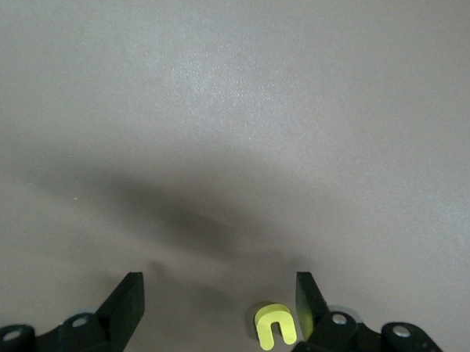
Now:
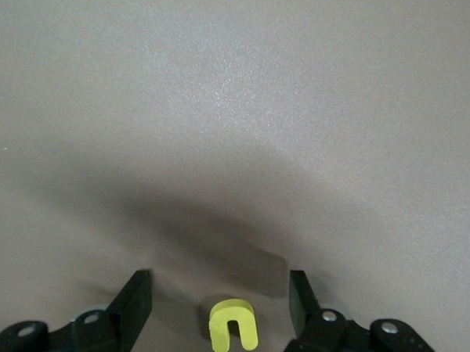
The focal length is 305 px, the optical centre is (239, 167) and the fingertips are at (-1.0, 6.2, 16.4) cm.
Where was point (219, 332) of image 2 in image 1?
[265, 332]
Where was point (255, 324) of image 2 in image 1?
[293, 324]
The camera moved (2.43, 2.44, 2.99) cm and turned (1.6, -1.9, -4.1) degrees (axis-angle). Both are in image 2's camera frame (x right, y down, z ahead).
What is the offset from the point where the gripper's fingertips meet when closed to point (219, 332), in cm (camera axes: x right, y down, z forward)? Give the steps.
Match in image 1: (265, 332)
Lens distortion: small
Corrected for the turn = (265, 332) rotated by (-1.6, 1.9, 4.1) degrees = (263, 345)
Shift in x = 263 - 219 = 44 px
Pixels from centre = 263 - 239 = 24 px
Depth = (focal length × move right - pixels from centre × move ahead) / shift = (305 × 2.43 - 24 × 2.99) / 44 = (741.15 - 71.76) / 44 = 669.39 / 44 = 15.2 cm
Right of the camera = (x - centre x) × depth / focal length = (219 - 239) × 15.2 / 305 = -1.0 cm
Down from the camera = (y - centre y) × depth / focal length = (332 - 167) × 15.2 / 305 = 8.2 cm
From the fingertips = (right, down, depth) - fingertips = (-1.0, 8.2, 15.2) - (-1.0, 6.2, 16.4) = (0.0, 2.0, -1.2) cm
Is that point where the fingertips would close? no
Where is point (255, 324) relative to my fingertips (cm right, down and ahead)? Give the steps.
Match in image 1: (293, 324)
Lens distortion: small
Corrected for the turn = (293, 324) rotated by (-1.6, 1.9, 4.1) degrees = (292, 340)
Shift in x = 292 - 255 = 37 px
Pixels from centre = 292 - 239 = 53 px
Depth = (focal length × move right - pixels from centre × move ahead) / shift = (305 × 2.43 - 53 × 2.99) / 37 = (741.15 - 158.47) / 37 = 582.68 / 37 = 15.7 cm
Right of the camera = (x - centre x) × depth / focal length = (255 - 239) × 15.7 / 305 = 0.8 cm
Down from the camera = (y - centre y) × depth / focal length = (324 - 167) × 15.7 / 305 = 8.1 cm
From the fingertips = (right, down, depth) - fingertips = (0.8, 8.1, 15.7) - (-1.0, 6.2, 16.4) = (1.8, 1.9, -0.7) cm
Is that point where the fingertips would close? no
